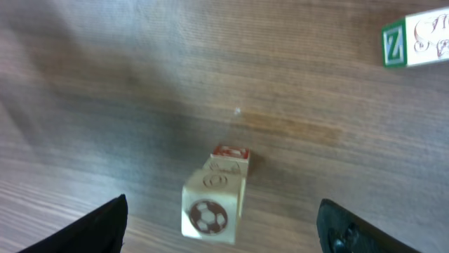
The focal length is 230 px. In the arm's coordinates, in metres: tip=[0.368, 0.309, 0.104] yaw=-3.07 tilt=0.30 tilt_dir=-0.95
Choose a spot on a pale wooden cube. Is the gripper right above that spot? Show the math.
Pale wooden cube: pixel (212, 190)
Spot straight below the gripper: (243, 143)
Offset right in the image ≈ -0.009 m
Offset up in the image ≈ -0.004 m
Image right, in the arm's axes = (cos(yaw), sin(yaw)) = (cos(-3.07), sin(-3.07)) = (-0.997, -0.072)
Image up, in the arm's axes = (-sin(yaw), cos(yaw)) = (0.072, -0.997)
Move = offset right · image right + offset up · image up = -0.009 · (-0.997, -0.072) + (-0.004) · (0.072, -0.997) = (0.009, 0.005) m
New position = tip + move = (0.368, 0.309) + (0.009, 0.005) = (0.377, 0.314) m
Length of the move = √(0.009² + 0.005²) = 0.010 m
Lined up (within 0.02 m)? 0.010 < 0.02, so yes
